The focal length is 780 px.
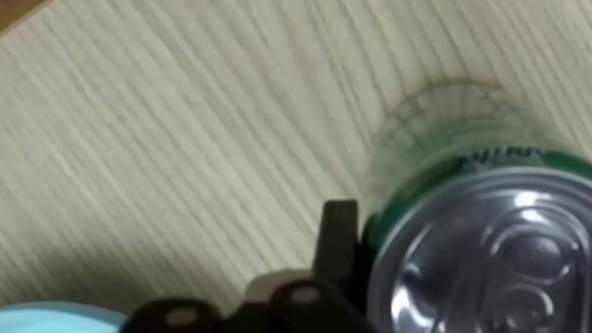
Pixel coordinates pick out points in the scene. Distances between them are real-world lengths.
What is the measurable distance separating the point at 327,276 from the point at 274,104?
0.112 metres

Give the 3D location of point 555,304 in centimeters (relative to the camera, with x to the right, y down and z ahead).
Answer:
(4.6, 2.5, 13.6)

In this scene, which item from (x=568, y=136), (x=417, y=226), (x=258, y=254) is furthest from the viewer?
(x=258, y=254)

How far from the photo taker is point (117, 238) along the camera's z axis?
0.830ft

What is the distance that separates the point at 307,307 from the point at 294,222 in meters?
0.125

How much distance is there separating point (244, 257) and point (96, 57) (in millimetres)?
76

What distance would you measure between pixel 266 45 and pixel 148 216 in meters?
0.066

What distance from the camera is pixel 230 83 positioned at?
9.30 inches

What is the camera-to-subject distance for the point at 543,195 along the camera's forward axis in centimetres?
13.3

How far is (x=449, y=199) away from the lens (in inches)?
5.35

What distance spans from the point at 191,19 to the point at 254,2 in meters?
0.019

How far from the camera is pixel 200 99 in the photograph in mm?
238

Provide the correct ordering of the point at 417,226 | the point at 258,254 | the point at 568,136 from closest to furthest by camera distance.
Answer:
the point at 417,226 → the point at 568,136 → the point at 258,254

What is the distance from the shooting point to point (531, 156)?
0.446ft

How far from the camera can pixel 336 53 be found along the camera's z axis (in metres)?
0.230

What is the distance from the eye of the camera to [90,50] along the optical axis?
0.783 feet

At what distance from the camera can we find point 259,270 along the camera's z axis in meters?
0.249

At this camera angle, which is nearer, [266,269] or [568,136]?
[568,136]

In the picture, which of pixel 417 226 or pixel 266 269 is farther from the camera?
pixel 266 269

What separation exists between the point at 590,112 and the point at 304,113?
85 millimetres

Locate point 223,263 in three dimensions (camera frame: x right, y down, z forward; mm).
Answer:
(-23, 31, 250)

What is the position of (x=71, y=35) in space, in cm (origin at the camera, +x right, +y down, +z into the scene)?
(-6.7, -3.9, 23.8)
